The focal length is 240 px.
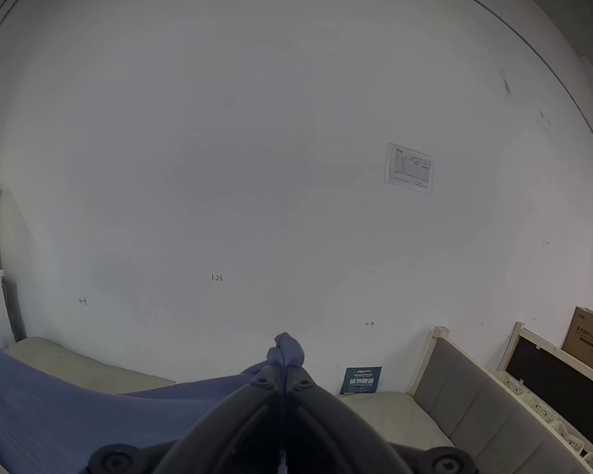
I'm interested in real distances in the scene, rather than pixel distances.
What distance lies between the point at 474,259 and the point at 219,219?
3.738 ft

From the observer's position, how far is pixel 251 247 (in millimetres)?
808

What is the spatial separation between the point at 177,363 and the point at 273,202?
75.4cm

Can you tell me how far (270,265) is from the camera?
82.0 cm

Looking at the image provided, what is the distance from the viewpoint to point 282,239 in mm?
819

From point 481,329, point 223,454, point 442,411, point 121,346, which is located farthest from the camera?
point 481,329

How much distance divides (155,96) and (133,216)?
0.477 metres

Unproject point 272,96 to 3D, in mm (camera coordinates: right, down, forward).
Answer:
(-81, -515, 775)

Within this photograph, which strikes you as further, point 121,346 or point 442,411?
point 121,346

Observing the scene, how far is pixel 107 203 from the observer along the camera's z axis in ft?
2.382

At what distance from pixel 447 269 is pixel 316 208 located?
646 mm

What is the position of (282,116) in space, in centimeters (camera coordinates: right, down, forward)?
(-4.6, -43.2, 78.6)

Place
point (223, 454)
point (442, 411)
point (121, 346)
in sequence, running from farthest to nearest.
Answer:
1. point (121, 346)
2. point (442, 411)
3. point (223, 454)

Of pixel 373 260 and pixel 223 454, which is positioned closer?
pixel 223 454

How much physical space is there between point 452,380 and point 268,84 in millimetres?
1305

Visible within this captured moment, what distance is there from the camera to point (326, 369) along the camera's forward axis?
87.9 centimetres

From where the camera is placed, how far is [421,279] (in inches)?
35.42

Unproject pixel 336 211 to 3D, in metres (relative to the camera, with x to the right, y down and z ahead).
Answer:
(0.142, -0.093, 0.834)

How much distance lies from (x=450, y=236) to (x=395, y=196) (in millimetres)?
329

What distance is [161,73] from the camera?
2.325ft

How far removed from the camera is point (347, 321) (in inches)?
34.37

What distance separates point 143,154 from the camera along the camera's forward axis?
2.407ft
